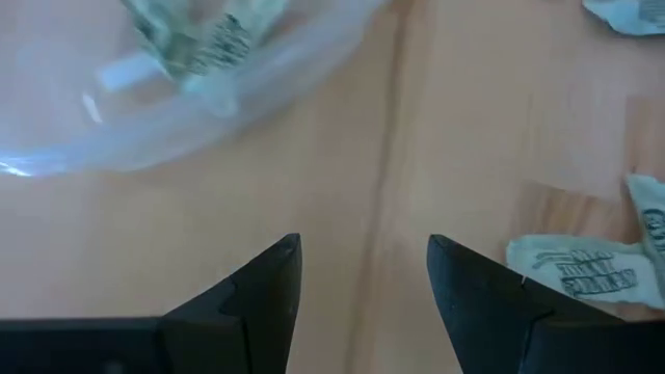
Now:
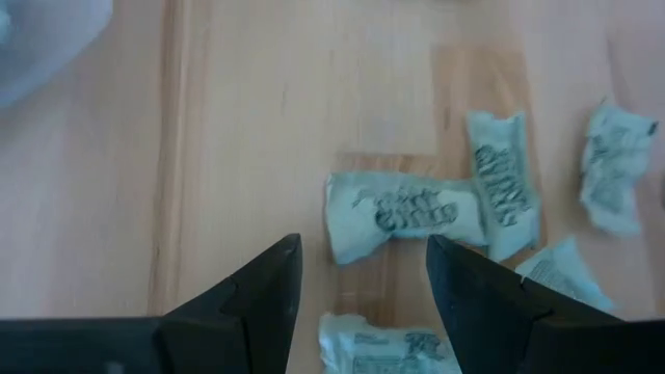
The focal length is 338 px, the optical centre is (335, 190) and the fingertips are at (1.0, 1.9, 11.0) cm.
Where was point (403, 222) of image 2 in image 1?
[587, 287]
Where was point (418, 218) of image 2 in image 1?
[599, 283]
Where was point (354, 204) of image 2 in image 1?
[535, 266]
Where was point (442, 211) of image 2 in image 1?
[620, 276]
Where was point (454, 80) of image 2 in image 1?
[646, 138]
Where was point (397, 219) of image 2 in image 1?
[581, 284]
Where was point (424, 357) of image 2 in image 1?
out of view
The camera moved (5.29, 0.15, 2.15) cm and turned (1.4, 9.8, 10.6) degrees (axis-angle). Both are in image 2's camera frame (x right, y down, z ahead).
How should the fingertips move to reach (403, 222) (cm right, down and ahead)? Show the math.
In image 1: (587, 287)
Lens distortion: small
With the camera's turn undone = (587, 287) rotated by (-1.4, -9.8, -10.6) degrees = (520, 247)
Shift in x = 520 - 403 = 117 px
Pixels from centre = 520 - 335 = 185 px
Depth = (focal length · move right - pixels from centre · move ahead) / shift = (338 · 5.29 - 185 · 2.15) / 117 = (1788.02 - 397.75) / 117 = 1390.27 / 117 = 11.9 cm
Right of the camera = (x - centre x) · depth / focal length = (403 - 335) · 11.9 / 338 = 2.4 cm
Down from the camera = (y - centre y) · depth / focal length = (222 - 190) · 11.9 / 338 = 1.1 cm
Offset = (right, down, depth) - fingertips = (2.4, 1.1, 11.9) - (1.0, 1.9, 11.0) = (1.4, -0.8, 0.9) cm
Would the fingertips close on that exact spot? maybe
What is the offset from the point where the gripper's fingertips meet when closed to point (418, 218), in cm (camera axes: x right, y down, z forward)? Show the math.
In image 1: (599, 283)
Lens distortion: small
With the camera's turn undone = (599, 283) rotated by (-1.4, -9.8, -10.6) degrees = (529, 241)
Shift in x = 529 - 418 = 111 px
Pixels from centre = 529 - 335 = 194 px
Depth = (focal length · move right - pixels from centre · move ahead) / shift = (338 · 5.29 - 194 · 2.15) / 111 = (1788.02 - 417.1) / 111 = 1370.92 / 111 = 12.4 cm
Right of the camera = (x - centre x) · depth / focal length = (418 - 335) · 12.4 / 338 = 3.0 cm
Down from the camera = (y - centre y) · depth / focal length = (218 - 190) · 12.4 / 338 = 1.0 cm
Offset = (right, down, depth) - fingertips = (3.0, 1.0, 12.4) - (1.0, 1.9, 11.0) = (2.0, -0.9, 1.4) cm
Would the fingertips close on that exact spot? no
